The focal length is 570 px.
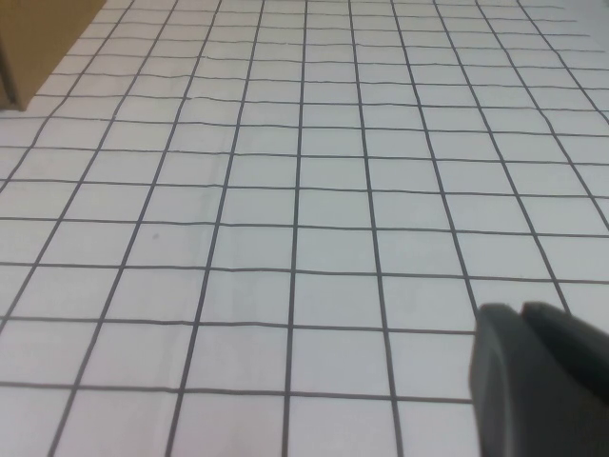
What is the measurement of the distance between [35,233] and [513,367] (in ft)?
1.019

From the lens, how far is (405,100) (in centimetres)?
46.4

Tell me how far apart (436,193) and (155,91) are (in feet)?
0.797

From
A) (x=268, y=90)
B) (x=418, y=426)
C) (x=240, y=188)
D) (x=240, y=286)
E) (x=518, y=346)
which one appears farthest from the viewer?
(x=268, y=90)

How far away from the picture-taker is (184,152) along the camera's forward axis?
402mm

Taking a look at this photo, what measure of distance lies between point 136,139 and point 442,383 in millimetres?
272

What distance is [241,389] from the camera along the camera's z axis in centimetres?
25.9

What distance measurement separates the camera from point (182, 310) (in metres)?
0.293

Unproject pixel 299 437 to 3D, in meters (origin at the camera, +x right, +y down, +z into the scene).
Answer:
(0.001, 0.085, 0.242)

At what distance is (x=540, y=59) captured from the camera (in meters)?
0.524

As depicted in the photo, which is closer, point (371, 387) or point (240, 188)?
point (371, 387)

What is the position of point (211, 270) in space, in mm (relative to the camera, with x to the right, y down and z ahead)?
(-47, 20, 315)

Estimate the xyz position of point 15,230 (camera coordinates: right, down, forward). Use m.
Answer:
(-0.164, -0.002, 0.339)

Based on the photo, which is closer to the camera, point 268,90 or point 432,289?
point 432,289

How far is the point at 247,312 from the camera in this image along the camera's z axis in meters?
0.293

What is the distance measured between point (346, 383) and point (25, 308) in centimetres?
16.6

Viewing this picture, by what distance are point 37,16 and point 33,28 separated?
1.1cm

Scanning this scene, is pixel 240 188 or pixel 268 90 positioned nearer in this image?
pixel 240 188

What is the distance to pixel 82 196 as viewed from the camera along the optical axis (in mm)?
364

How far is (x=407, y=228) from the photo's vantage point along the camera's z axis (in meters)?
0.345

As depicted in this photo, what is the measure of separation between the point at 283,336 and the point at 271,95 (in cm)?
24.7

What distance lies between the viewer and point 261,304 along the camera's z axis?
297 mm

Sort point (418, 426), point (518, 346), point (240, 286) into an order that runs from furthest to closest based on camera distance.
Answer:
1. point (240, 286)
2. point (418, 426)
3. point (518, 346)
